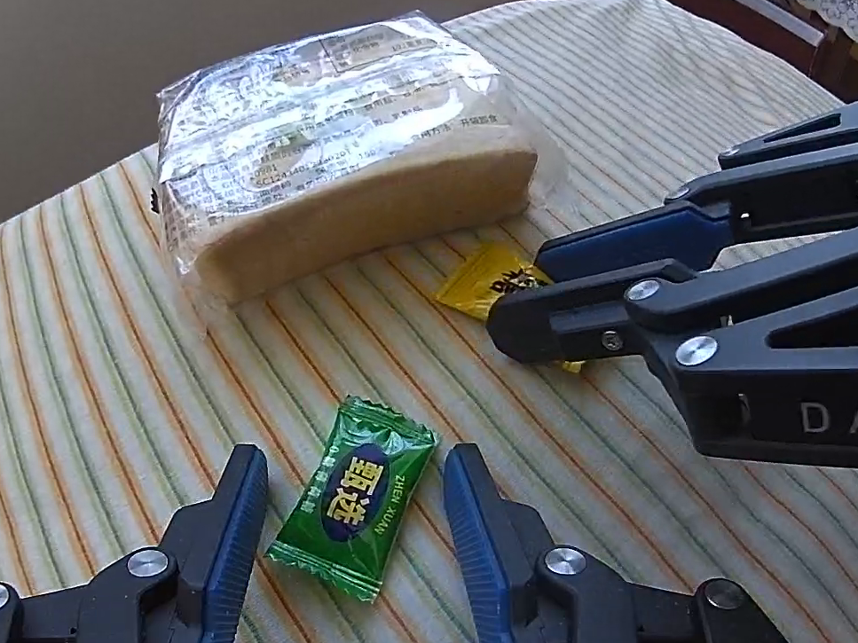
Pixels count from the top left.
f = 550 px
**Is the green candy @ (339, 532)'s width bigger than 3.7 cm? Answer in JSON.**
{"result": false}

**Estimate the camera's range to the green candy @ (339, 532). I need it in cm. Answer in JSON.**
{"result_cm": 11.3}

